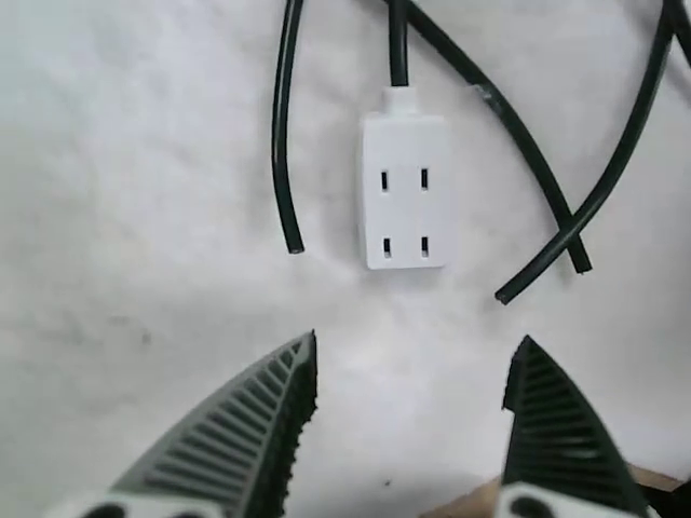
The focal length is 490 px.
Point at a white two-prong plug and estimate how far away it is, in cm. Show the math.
Location: (406, 232)
Endpoints: (400, 88), (407, 267)
Span in the image = √((407 - 400)² + (267 - 88)²) = 179 px
Physical span ≈ 6.0 cm
Distance = focal length × physical span / span in the image = 490 × 6.0 / 179 = 16.4 cm
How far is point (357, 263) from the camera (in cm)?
18.0
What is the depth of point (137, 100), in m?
0.166
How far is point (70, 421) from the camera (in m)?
0.210
